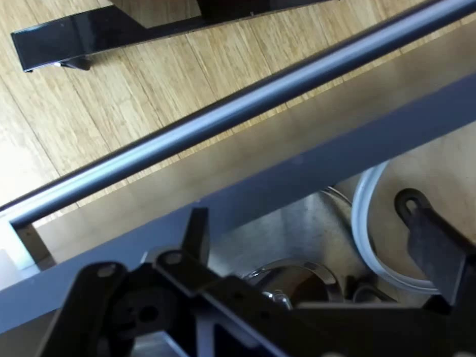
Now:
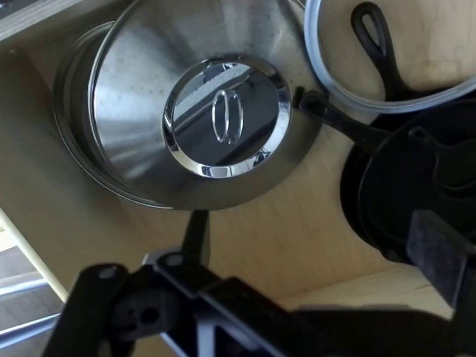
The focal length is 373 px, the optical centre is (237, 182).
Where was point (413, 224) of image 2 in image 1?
on the gripper
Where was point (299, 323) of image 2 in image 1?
on the gripper
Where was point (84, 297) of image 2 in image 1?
on the gripper
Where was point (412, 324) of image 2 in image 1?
on the gripper
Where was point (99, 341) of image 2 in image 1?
on the gripper
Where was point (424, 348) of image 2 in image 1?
on the gripper
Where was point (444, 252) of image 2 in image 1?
on the gripper
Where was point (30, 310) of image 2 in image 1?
out of view
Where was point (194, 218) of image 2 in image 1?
on the gripper
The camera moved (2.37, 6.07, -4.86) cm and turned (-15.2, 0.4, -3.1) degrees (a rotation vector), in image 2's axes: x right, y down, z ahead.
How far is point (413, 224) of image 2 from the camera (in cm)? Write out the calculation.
Same point in image 1: it moves with the camera, so can't triangulate
Estimated depth ≈ 15.7 cm
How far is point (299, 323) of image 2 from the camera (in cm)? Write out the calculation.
Same point in image 1: it moves with the camera, so can't triangulate
Estimated depth ≈ 8.0 cm
